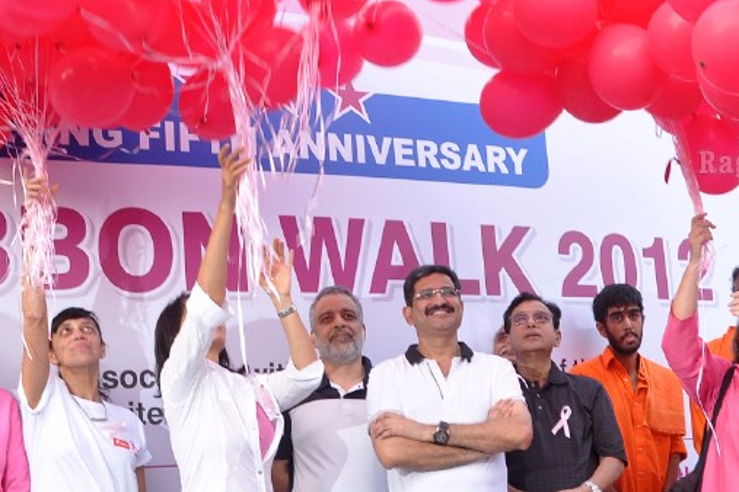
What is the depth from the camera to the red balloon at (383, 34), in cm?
369.9
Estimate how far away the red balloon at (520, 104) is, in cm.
363.9
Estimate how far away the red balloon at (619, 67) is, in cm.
319.9
